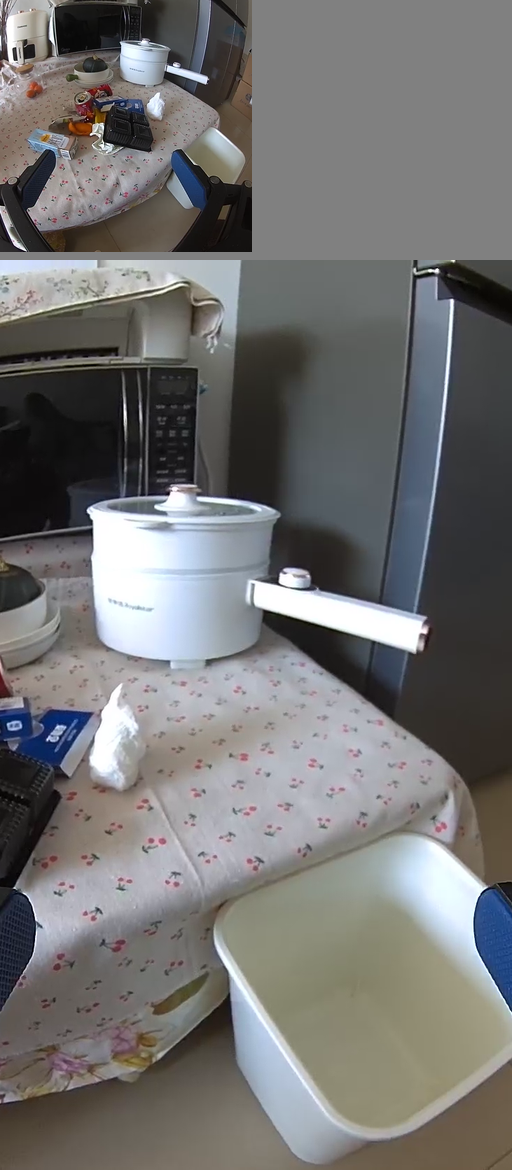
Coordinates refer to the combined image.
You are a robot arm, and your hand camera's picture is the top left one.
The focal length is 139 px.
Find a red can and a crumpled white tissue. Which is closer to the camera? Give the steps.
Red can: at (84, 106), depth ≈ 35.2 cm
Crumpled white tissue: at (156, 106), depth ≈ 39.0 cm
Comparison: 35.2 < 39.0
Answer: red can
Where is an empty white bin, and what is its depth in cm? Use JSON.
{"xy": [212, 162], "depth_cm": 46.6}
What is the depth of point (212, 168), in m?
0.466
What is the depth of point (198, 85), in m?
0.645
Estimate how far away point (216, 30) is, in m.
0.479
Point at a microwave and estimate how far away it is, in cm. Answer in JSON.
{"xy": [96, 26], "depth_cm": 57.2}
